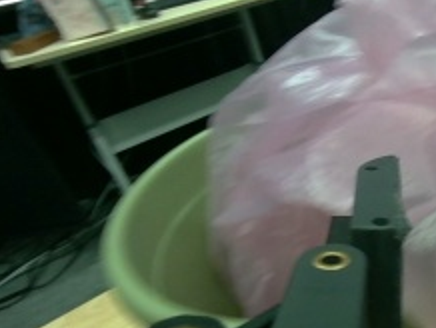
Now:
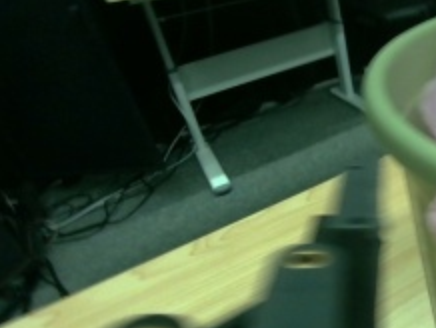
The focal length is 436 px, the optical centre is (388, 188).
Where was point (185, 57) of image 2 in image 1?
[106, 110]
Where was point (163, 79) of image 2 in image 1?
[82, 135]
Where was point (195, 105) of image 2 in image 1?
[121, 156]
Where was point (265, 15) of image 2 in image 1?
[186, 61]
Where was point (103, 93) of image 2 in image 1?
[15, 157]
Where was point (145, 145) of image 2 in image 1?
[67, 204]
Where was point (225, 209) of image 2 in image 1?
hidden
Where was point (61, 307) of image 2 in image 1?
out of view
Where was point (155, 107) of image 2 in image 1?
[77, 163]
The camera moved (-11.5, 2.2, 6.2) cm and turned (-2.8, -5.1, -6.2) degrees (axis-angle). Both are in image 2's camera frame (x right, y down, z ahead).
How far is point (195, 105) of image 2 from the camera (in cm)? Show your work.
Same point in image 1: (121, 156)
Lens distortion: small
Corrected for the turn = (121, 156) rotated by (2.8, 5.1, 6.2) degrees = (176, 111)
Parallax in x = 176 - 195 = -19 px
Pixels from centre = 176 - 388 = -212 px
Depth = (focal length * move right - pixels from centre * move ahead) / parallax = (436 * (-11.5) - (-212) * 6.2) / (-19) = (-5014 - (-1314.4)) / (-19) = -3699.6 / (-19) = 194.7 cm
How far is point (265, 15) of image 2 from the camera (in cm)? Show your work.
Same point in image 1: (186, 61)
Lens distortion: small
Corrected for the turn = (186, 61) rotated by (2.8, 5.1, 6.2) degrees = (244, 24)
Parallax in x = 244 - 265 = -21 px
Pixels from centre = 244 - 388 = -144 px
Depth = (focal length * move right - pixels from centre * move ahead) / parallax = (436 * (-11.5) - (-144) * 6.2) / (-21) = (-5014 - (-892.8)) / (-21) = -4121.2 / (-21) = 196.2 cm
